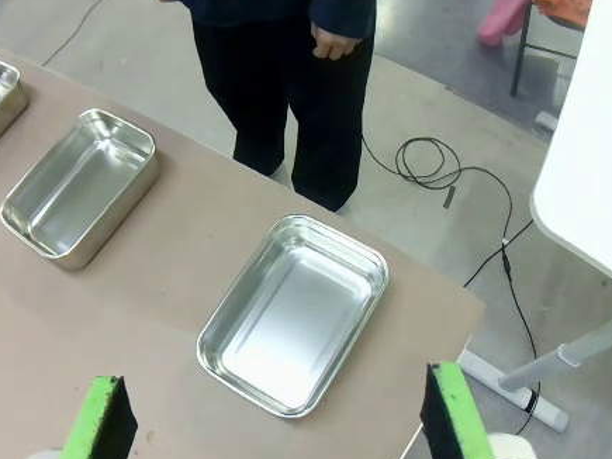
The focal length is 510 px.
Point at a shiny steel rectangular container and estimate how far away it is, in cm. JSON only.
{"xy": [284, 327], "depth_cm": 52.4}
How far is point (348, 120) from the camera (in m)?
1.095
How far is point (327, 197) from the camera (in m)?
1.429
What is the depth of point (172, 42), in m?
1.953
